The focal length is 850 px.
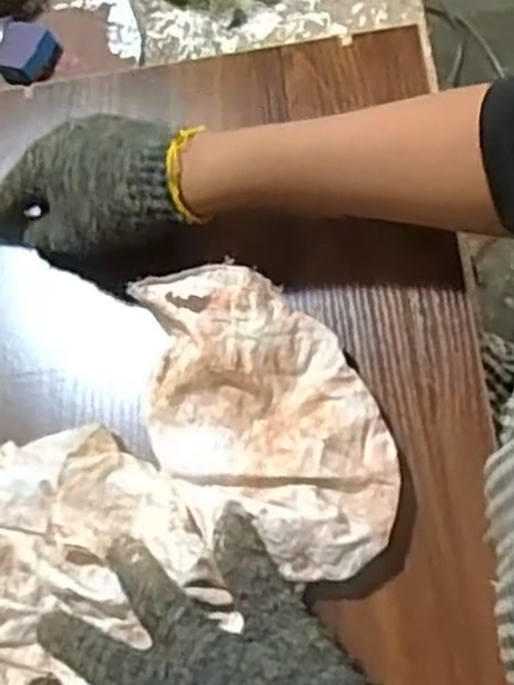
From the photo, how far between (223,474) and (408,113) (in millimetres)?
208

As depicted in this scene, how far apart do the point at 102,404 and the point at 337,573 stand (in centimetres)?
17.0

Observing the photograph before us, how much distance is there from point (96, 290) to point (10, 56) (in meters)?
0.311

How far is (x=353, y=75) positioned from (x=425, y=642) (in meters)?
0.344

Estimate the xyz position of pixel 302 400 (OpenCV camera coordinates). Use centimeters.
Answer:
(2.5, 3.0, 45.9)

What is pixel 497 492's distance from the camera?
0.396m

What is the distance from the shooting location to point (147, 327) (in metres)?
0.507

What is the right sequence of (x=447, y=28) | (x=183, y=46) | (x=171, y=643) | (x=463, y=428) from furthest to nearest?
(x=447, y=28) > (x=183, y=46) > (x=463, y=428) > (x=171, y=643)

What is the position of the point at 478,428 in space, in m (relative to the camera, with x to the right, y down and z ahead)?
(0.121, 0.046, 0.467)

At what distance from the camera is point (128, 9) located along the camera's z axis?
2.445 ft

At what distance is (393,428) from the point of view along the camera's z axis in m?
0.475

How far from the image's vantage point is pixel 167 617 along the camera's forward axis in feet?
1.385

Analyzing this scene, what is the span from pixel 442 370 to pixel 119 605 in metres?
0.211

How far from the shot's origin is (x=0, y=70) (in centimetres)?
72.4

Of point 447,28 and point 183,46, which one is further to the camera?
point 447,28

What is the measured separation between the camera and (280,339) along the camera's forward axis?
0.458 meters

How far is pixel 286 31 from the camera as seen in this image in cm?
70.8

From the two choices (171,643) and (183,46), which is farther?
(183,46)

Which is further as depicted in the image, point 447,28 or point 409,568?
point 447,28

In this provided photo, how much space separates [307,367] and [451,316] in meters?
0.091

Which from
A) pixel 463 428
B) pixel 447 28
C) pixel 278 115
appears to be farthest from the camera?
pixel 447 28

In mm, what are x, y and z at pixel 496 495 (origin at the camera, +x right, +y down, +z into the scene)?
(112, 70, 401)

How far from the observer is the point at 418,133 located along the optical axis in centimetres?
42.4
